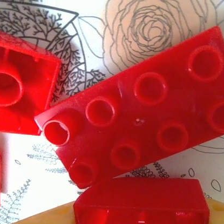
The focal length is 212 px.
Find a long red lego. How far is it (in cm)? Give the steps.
Location: (146, 118)
Edges: (124, 71), (165, 157)
Span in the image = sqrt((165 - 124)^2 + (157 - 71)^2) = 95 px
Actual span ≈ 3.1 cm
Depth = focal length * actual span / span in the image = 212 * 3.1 / 95 = 6.9 cm
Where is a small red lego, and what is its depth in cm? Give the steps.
Location: (141, 202)
Edges: (75, 218), (208, 218)
Span in the image = 208 - 75 = 133 px
Actual span ≈ 4.6 cm
Depth = focal length * actual span / span in the image = 212 * 4.6 / 133 = 7.3 cm
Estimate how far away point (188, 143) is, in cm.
6.8
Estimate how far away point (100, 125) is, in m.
0.066
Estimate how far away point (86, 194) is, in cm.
8.2
